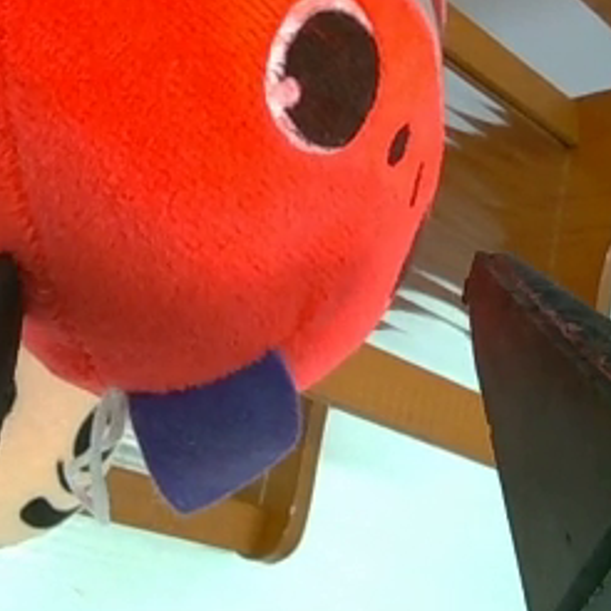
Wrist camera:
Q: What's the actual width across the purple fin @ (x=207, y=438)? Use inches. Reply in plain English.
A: Around 1.0 in across.
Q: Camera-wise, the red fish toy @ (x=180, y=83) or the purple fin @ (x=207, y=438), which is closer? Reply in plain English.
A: The red fish toy is closest.
